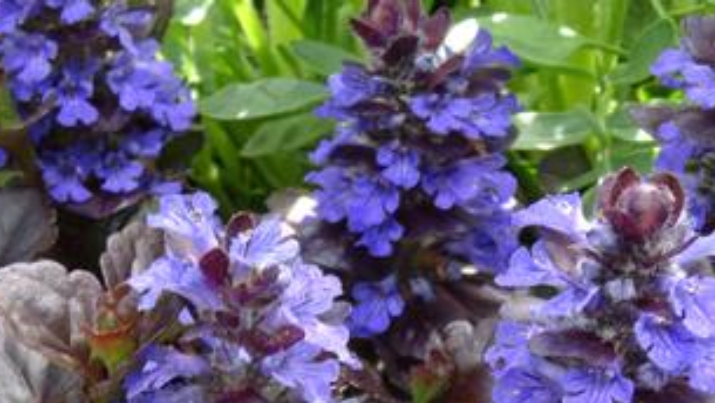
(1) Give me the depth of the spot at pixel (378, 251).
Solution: 0.620 m
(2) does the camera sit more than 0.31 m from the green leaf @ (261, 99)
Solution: yes
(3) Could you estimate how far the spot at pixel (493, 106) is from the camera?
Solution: 0.629 m
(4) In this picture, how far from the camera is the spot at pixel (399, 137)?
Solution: 0.623 m
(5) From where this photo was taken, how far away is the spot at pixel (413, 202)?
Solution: 0.631 m
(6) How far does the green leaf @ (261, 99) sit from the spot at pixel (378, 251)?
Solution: 0.107 m
